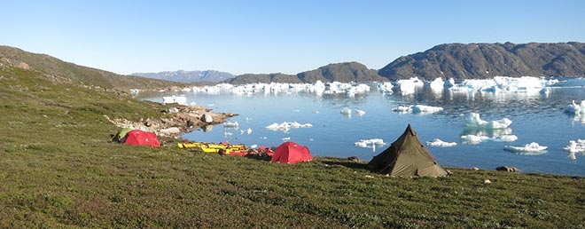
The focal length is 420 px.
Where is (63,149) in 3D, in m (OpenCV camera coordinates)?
(-13.86, 2.12, 25.12)

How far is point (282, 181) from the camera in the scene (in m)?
19.8

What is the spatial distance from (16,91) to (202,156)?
152 feet

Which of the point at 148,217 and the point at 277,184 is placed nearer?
the point at 148,217

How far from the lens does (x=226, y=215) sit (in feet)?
43.2

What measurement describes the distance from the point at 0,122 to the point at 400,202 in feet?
114

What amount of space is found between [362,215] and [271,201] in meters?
3.52

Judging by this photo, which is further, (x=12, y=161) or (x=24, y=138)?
(x=24, y=138)

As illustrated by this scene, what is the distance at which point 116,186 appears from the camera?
16391 millimetres

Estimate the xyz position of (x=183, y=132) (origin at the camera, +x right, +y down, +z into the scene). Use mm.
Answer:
(-16357, 2737, 62562)

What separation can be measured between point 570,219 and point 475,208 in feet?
10.0

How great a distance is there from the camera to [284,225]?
40.5 feet

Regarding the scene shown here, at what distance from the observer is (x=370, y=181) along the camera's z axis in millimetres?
20953

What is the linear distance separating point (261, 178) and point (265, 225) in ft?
27.0

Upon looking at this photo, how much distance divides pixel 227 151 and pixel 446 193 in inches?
740

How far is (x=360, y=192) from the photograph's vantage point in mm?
17984

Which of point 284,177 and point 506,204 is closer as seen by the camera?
point 506,204

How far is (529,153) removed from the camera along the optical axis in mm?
40688

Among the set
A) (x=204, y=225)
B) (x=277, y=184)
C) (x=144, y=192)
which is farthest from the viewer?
(x=277, y=184)

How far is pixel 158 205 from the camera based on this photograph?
45.7 ft

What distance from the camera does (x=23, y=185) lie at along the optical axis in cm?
1517

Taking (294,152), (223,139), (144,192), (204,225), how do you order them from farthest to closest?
1. (223,139)
2. (294,152)
3. (144,192)
4. (204,225)

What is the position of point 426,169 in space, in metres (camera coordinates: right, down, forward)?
(7.76, 3.20, 23.98)
